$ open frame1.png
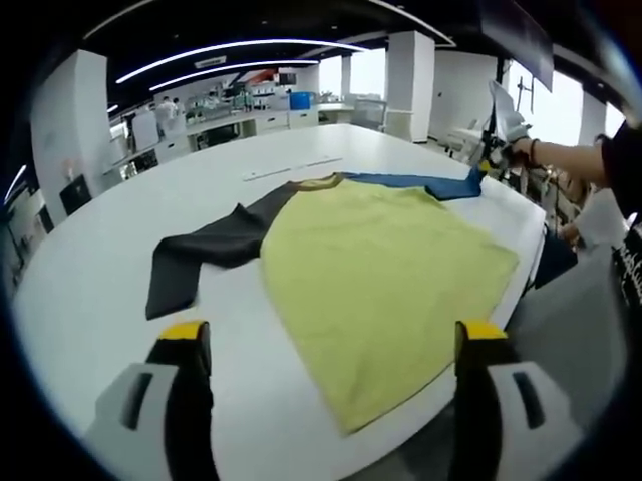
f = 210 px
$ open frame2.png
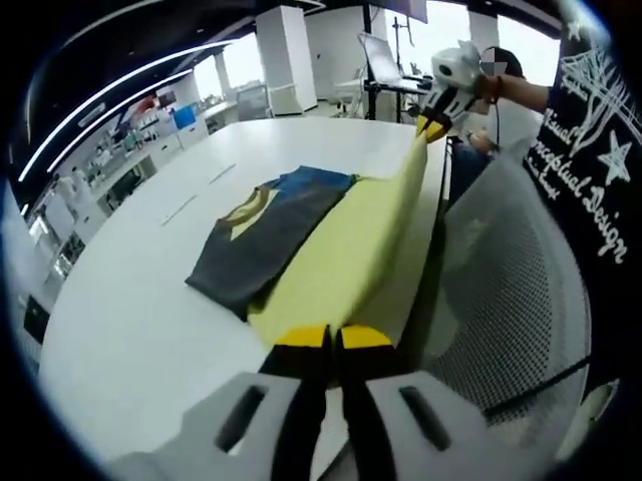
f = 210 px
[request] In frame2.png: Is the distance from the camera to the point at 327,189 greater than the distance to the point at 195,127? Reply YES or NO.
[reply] NO
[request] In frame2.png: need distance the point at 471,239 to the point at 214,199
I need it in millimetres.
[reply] approx 536 millimeters
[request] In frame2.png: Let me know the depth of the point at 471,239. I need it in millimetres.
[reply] Estimated at 219 millimeters.
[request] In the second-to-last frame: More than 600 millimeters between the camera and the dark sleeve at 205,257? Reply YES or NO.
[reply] NO
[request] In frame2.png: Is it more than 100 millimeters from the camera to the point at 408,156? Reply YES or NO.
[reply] YES
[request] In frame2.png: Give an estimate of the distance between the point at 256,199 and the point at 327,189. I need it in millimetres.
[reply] It's about 152 millimeters.
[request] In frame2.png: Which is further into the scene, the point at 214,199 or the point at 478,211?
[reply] I think the point at 214,199.
